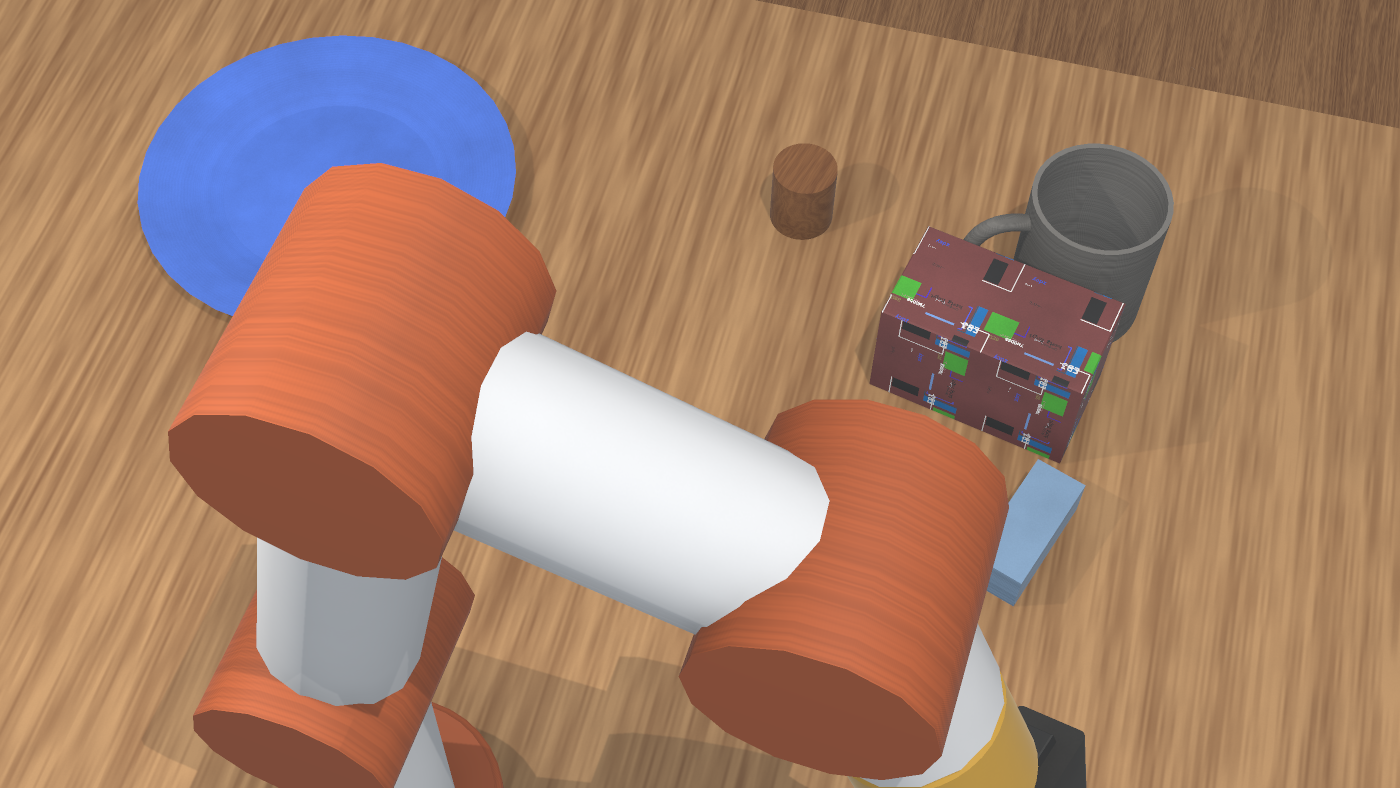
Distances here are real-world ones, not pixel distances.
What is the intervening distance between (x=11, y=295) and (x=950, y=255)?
21.62 inches

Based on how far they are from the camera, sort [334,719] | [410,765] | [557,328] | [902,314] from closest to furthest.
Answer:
[334,719], [410,765], [902,314], [557,328]

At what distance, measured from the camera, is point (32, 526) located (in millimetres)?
1022

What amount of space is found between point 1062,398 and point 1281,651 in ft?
0.578

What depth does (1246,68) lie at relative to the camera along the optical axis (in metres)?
2.393

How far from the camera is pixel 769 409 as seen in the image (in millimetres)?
1068

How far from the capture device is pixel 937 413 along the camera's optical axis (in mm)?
1068

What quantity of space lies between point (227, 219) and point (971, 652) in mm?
669

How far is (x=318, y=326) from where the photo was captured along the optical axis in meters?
0.515

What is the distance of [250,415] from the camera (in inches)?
19.67

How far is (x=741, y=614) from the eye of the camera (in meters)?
0.561

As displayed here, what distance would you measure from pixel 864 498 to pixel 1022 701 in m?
0.437

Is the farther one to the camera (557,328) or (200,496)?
(557,328)

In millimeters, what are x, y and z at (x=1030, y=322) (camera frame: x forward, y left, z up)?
(1013, -179, 39)

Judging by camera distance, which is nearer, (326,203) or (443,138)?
(326,203)

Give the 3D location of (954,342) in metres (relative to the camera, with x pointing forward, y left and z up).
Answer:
(1.007, -0.137, 0.028)

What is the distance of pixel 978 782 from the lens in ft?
2.082

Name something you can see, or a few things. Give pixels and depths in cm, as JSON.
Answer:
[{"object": "block", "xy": [1032, 528], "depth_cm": 99.8}, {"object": "box", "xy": [994, 343], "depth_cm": 100.5}]
